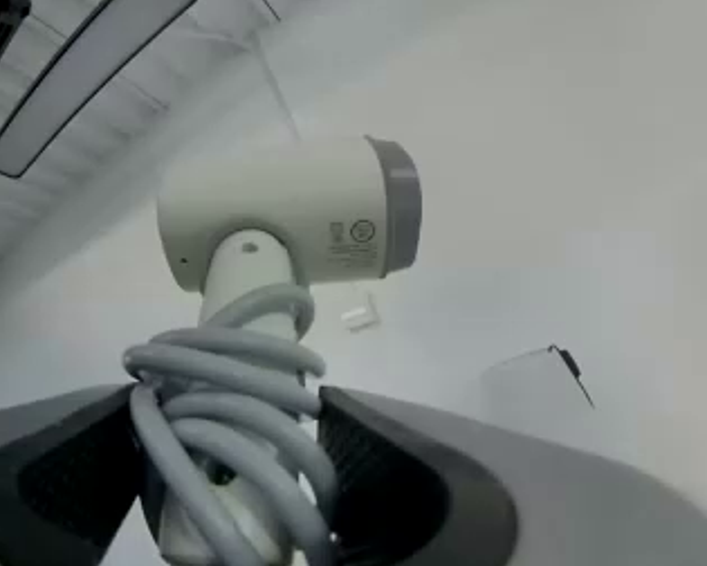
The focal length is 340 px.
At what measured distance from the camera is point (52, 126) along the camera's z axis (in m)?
0.795

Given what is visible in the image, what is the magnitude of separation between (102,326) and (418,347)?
1.315m

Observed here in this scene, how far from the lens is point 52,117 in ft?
2.508

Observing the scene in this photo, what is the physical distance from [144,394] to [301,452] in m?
0.044

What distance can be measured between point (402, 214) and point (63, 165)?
6.847 feet

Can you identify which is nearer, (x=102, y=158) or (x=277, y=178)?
(x=277, y=178)

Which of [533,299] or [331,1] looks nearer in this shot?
[533,299]

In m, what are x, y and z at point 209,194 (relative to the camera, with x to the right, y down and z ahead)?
(-0.052, -0.032, 0.113)

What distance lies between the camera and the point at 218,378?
0.078m

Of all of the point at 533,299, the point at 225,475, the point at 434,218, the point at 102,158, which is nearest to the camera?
the point at 225,475

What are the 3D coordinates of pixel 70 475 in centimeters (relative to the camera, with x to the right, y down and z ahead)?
(-5.2, 4.2, 4.9)

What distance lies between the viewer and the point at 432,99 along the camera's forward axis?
0.931m

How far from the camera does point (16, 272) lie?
5.354ft

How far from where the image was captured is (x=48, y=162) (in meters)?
1.251

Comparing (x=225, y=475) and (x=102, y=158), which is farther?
(x=102, y=158)

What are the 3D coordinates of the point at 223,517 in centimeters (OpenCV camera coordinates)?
(-2.5, 5.4, 6.6)

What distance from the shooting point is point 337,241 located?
0.132 m

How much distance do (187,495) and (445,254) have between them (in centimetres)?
86.5

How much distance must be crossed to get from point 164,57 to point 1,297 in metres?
2.320

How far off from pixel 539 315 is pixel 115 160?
75.36 inches

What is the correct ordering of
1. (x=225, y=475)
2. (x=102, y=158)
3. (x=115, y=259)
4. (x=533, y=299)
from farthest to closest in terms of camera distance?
(x=102, y=158) → (x=115, y=259) → (x=533, y=299) → (x=225, y=475)

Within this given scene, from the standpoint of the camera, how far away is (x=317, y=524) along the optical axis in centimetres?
7.5

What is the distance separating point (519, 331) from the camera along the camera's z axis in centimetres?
80.8
